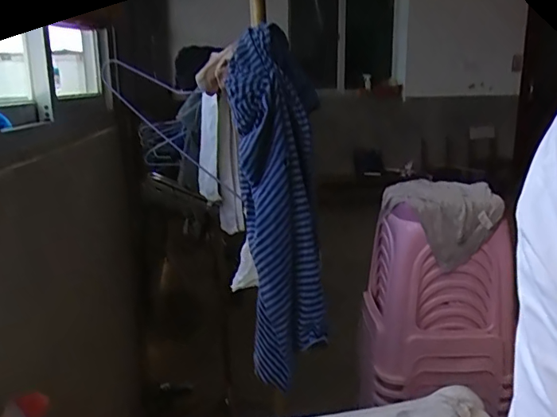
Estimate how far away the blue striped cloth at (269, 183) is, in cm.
58.7
